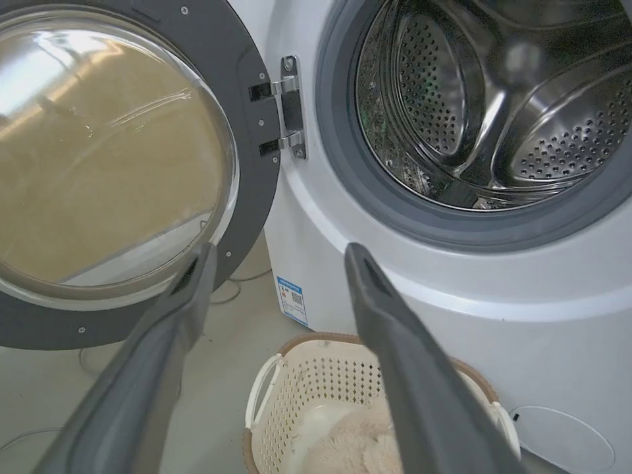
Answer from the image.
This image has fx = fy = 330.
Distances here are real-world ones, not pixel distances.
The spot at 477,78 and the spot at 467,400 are 727 mm apart.
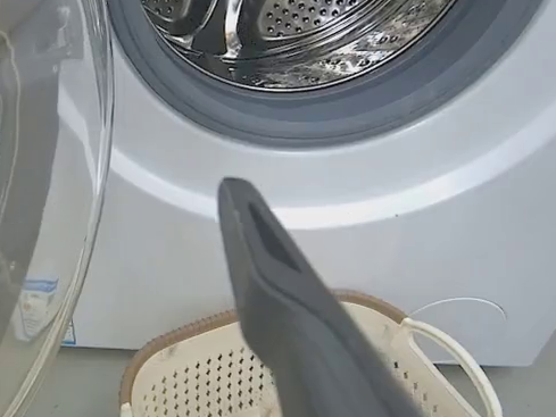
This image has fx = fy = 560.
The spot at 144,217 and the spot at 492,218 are 324 mm apart.
